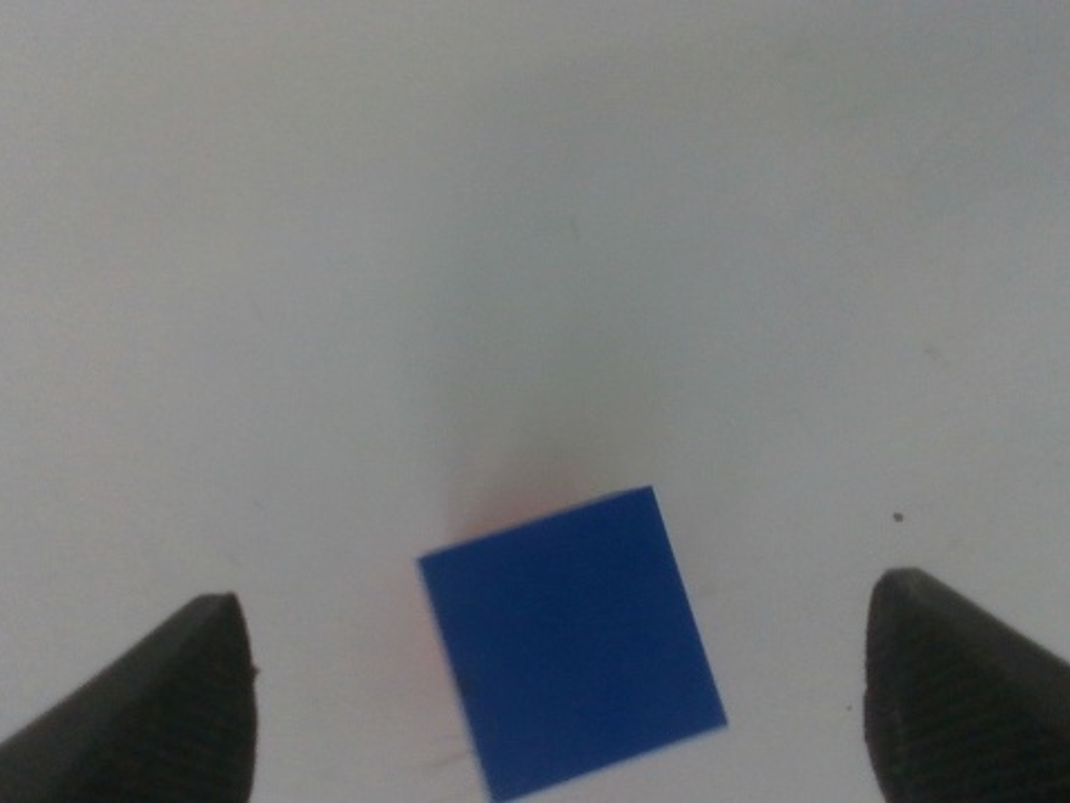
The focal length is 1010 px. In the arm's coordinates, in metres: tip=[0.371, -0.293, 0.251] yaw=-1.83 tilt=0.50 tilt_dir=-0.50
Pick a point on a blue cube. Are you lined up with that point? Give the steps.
Blue cube: at (574, 639)
Spot straight below the gripper: (475, 581)
Error right in the picture ≈ 0.018 m
Error up in the picture ≈ -0.010 m
Picture right, in the arm's axes = (cos(yaw), sin(yaw)) = (cos(-1.83), sin(-1.83)) = (-0.256, -0.967)
Picture up, in the arm's axes = (-sin(yaw), cos(yaw)) = (0.967, -0.256)
Move = error right × picture right + error up × picture up = 0.018 × (-0.256, -0.967) + (-0.010) × (0.967, -0.256) = (-0.014, -0.015) m
Target = tip + move = (0.371, -0.293) + (-0.014, -0.015) = (0.357, -0.308) m
Distance to move = √((-0.014)² + (-0.015)²) = 0.021 m
Lined up (within 0.02 m)? 0.021 ≥ 0.02, so no
